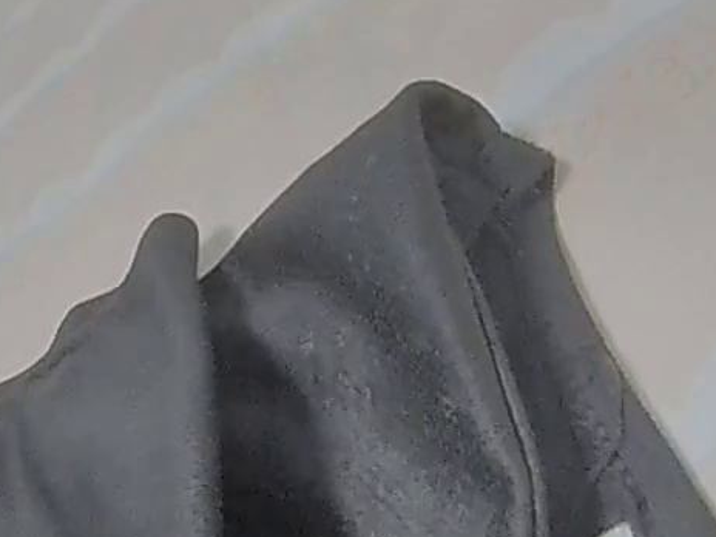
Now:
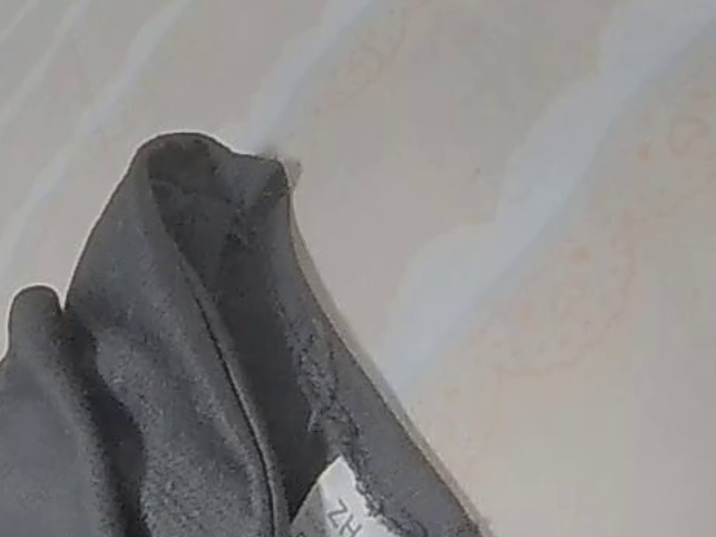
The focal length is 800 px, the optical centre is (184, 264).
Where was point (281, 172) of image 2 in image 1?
[551, 169]
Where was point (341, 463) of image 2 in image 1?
[624, 533]
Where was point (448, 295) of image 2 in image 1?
out of view
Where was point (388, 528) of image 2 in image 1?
out of view
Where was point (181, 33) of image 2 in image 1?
out of view
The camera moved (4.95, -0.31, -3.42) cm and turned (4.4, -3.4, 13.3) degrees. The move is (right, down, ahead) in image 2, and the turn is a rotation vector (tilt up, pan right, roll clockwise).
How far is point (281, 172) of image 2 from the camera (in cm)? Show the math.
Same point in image 1: (551, 169)
Lens distortion: too large to triangulate
Depth ≈ 17.0 cm
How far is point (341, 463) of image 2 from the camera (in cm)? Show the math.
Same point in image 1: (624, 533)
Lens distortion: too large to triangulate
Depth ≈ 12.7 cm
